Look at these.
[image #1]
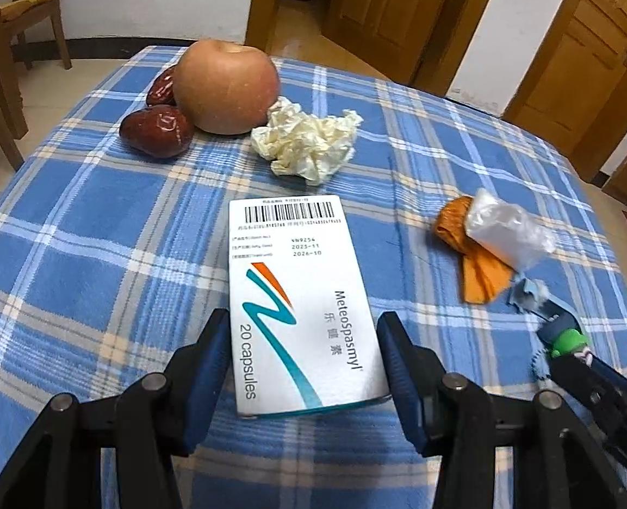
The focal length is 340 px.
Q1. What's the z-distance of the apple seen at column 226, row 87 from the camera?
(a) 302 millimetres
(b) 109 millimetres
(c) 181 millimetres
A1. c

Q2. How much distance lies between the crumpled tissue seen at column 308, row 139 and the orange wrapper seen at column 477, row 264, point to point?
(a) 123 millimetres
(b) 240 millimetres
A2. a

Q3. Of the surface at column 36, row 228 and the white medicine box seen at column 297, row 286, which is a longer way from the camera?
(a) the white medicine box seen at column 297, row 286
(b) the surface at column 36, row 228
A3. b

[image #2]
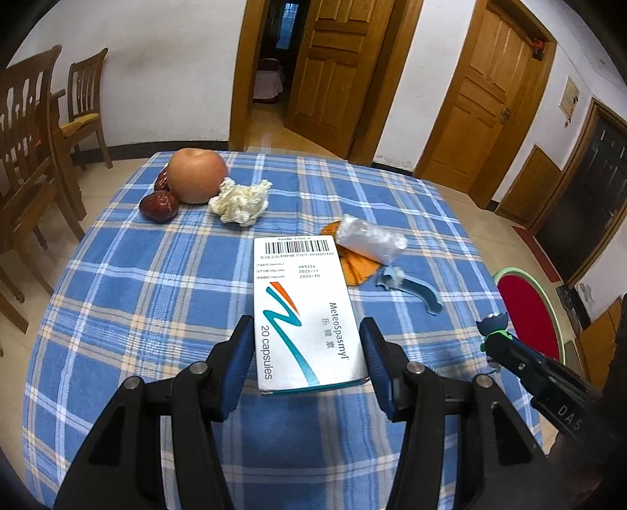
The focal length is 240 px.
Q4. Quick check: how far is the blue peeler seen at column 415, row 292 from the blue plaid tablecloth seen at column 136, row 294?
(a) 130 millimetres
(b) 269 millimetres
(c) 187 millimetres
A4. b

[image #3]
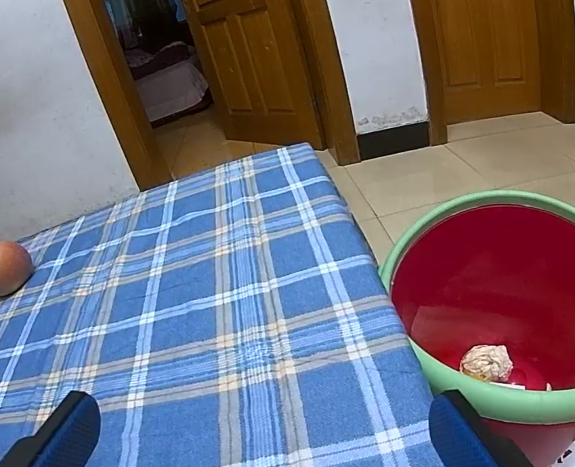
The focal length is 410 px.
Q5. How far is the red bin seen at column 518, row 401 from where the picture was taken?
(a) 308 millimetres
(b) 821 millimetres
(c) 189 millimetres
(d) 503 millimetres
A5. c

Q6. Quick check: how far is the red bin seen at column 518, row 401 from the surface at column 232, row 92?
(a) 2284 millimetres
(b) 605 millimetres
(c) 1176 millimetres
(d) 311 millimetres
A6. a

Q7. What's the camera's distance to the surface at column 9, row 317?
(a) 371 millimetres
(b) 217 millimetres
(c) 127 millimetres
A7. a

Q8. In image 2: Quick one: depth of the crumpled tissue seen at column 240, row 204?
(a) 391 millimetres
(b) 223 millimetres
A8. b

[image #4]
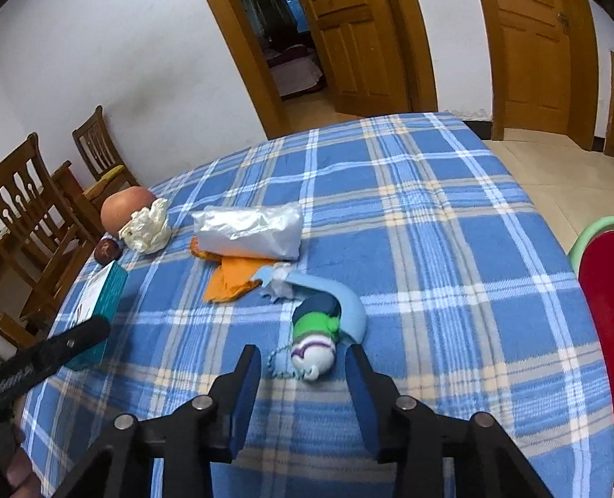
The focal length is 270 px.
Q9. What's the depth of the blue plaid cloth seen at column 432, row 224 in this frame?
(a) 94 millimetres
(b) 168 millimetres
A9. b

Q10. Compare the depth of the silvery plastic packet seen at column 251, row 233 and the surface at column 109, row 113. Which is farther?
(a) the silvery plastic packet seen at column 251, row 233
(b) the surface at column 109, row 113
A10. b

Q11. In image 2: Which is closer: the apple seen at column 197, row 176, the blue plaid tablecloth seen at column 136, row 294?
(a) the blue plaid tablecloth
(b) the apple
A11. a

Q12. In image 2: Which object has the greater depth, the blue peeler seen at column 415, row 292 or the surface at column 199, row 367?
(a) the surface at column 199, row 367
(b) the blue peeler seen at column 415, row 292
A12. b

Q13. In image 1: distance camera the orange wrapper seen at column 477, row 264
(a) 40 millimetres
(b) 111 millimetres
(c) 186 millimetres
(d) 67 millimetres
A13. c

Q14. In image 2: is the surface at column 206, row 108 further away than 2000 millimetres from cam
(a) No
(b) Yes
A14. a

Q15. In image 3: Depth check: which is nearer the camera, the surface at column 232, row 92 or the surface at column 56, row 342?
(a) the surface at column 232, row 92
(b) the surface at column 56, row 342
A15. b

